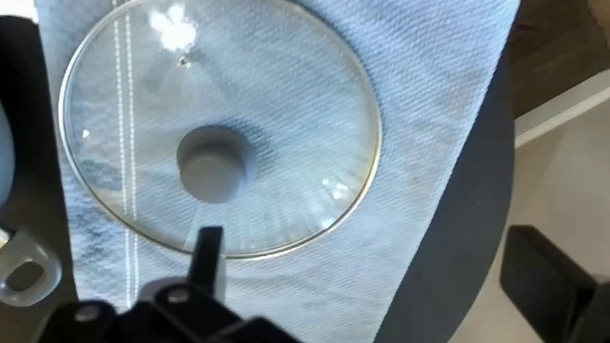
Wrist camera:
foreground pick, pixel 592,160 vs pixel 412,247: Pixel 412,247
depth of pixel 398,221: 492 millimetres
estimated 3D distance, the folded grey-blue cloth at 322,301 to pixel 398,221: 131 millimetres
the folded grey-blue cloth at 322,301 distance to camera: 553 millimetres
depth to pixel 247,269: 522 millimetres
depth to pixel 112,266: 516 millimetres
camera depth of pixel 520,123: 1343 millimetres
